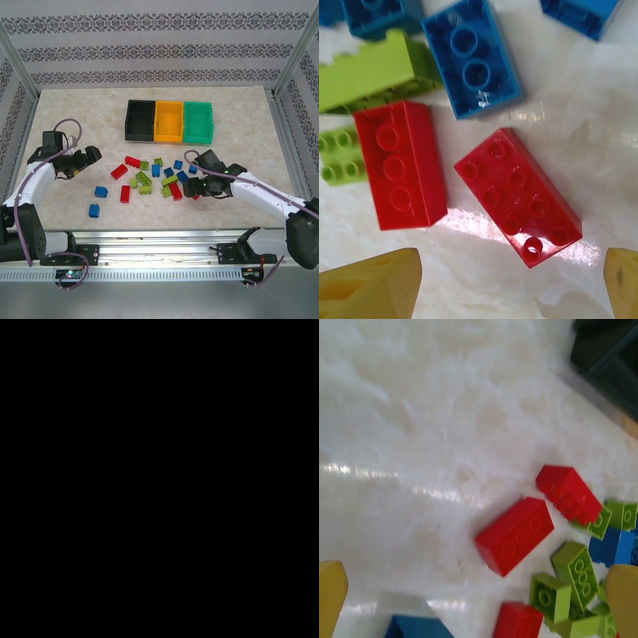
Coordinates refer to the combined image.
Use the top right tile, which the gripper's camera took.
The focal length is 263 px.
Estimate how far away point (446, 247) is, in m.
0.16
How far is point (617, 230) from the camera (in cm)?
13.4
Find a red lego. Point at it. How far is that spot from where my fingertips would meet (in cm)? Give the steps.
Where the fingertips would meet: at (512, 260), depth: about 9.3 cm
Red lego: at (518, 196), depth: about 12.4 cm
Forward = object depth - fingertip depth = 12.4 - 9.3 = 3.1 cm
Right of the fingertips: about 0.3 cm
Down from the fingertips: about -1.9 cm
Total distance = sqrt(forward^2 + right^2 + down^2) = sqrt(3.1^2 + 0.3^2 + (-1.9)^2) = 3.6 cm
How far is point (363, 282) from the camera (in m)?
0.07
